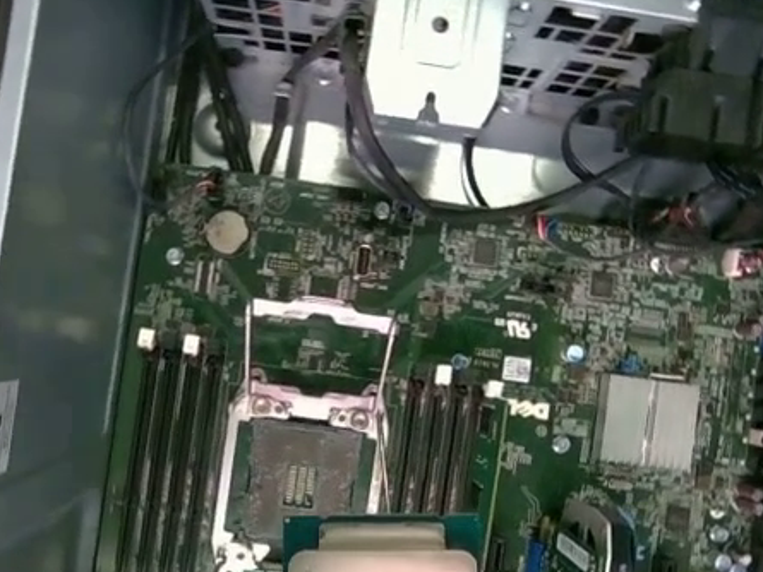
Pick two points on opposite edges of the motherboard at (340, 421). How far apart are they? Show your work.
Physical size ≈ 30.1 cm
Endpoints: (118, 409), (746, 444)
Size in pixels = √((746 − 118)² + (444 − 409)²) = 629 px
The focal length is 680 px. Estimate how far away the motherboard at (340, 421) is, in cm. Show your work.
Distance = focal length × physical size ÷ size in pixels = 680 × 30.1 ÷ 629 = 32.5 cm
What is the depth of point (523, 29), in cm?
27.5
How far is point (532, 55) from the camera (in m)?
0.298
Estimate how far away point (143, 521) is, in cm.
31.6
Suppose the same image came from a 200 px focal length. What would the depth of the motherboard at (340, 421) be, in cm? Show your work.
Distance = focal length × physical size ÷ size in pixels = 200 × 30.1 ÷ 629 = 9.6 cm
